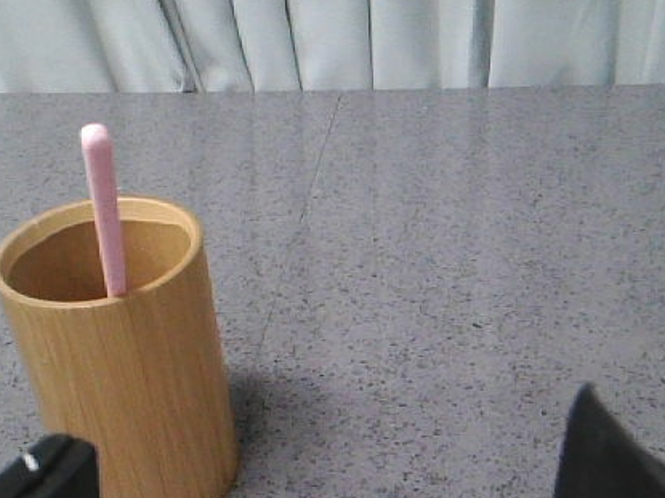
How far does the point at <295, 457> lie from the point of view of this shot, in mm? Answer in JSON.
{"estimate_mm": 381}
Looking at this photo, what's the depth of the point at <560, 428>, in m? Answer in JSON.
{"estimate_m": 0.388}
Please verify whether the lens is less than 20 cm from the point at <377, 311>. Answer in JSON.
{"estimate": false}
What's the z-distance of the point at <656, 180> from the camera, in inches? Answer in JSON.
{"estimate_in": 23.1}
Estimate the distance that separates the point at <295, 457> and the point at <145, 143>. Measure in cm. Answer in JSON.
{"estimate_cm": 40.2}
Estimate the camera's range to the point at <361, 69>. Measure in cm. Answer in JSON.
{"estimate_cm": 76.2}
